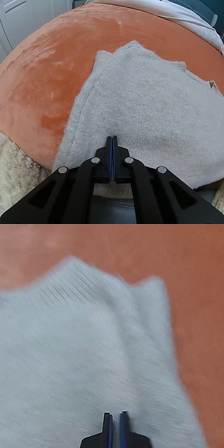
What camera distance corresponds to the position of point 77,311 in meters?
0.186

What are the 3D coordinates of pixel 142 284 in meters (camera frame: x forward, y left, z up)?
(0.201, -0.030, 0.052)

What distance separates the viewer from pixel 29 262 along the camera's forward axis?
27.1 centimetres

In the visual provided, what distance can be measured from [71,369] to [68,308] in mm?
63

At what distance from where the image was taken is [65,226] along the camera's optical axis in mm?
324

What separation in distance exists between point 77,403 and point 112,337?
0.058 m

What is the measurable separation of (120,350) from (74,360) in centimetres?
3.7

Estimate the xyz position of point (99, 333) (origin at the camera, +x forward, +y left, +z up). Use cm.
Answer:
(16.8, 1.0, 0.2)

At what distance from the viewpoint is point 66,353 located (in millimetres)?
164

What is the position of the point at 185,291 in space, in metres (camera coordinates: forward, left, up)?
(0.197, -0.073, 0.047)

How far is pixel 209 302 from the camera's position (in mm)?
185

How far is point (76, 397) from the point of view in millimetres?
142

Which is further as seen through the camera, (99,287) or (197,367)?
(99,287)

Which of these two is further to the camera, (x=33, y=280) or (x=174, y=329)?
(x=33, y=280)

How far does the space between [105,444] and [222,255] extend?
25.6cm

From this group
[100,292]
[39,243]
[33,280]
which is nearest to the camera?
[100,292]

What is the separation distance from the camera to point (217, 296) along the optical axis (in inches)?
7.40

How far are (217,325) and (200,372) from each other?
0.051 meters

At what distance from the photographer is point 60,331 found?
177mm

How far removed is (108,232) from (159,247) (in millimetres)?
84

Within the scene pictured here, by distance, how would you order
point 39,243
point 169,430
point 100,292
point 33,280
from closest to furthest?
1. point 169,430
2. point 100,292
3. point 33,280
4. point 39,243

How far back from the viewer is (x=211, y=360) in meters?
0.151

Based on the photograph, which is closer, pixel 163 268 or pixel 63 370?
pixel 63 370
